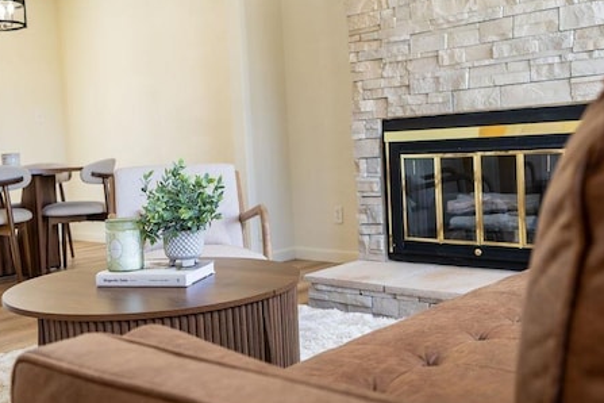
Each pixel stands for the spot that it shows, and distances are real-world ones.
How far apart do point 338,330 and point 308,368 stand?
1946 millimetres

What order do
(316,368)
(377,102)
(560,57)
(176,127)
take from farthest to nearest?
1. (176,127)
2. (377,102)
3. (560,57)
4. (316,368)

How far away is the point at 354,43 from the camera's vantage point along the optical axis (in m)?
3.98

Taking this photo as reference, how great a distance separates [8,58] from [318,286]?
4799mm

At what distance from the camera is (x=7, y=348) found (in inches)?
122

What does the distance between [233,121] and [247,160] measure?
1.05 feet

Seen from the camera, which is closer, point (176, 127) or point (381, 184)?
point (381, 184)

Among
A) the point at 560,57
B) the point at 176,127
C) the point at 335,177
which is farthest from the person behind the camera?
the point at 176,127

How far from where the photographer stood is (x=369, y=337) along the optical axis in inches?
53.0

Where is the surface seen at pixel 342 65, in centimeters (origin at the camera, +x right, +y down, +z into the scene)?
(28, -94, 474)

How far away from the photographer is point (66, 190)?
7.40m

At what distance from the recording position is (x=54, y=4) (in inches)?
282

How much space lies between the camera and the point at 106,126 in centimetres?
679

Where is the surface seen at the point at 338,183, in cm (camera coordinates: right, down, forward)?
(26, -13, 485)

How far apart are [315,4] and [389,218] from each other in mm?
1797

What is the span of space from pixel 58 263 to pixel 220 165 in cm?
246

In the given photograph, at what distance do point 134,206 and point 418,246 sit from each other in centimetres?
159

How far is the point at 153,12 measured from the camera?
19.9 feet

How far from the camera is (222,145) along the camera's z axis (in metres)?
5.60

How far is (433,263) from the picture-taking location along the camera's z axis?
377 centimetres

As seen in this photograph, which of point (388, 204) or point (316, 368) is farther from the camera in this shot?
point (388, 204)

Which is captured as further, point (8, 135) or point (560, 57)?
point (8, 135)

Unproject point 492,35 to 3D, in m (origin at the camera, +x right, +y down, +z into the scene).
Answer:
(0.94, -0.82, 3.41)
